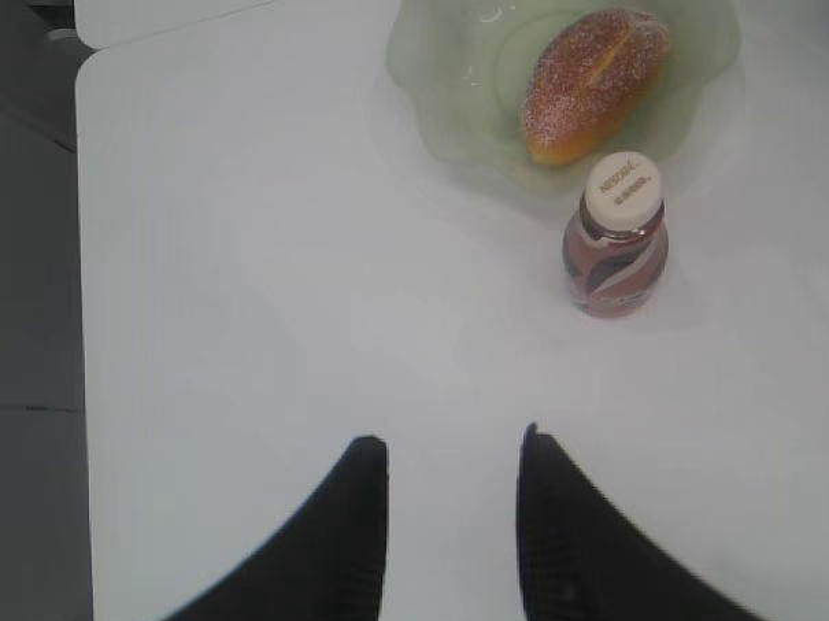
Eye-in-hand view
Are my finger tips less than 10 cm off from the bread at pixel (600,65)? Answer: no
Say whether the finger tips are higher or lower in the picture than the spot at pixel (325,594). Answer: higher
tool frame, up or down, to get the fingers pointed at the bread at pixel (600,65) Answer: up
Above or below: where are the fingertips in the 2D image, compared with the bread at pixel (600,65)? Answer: below
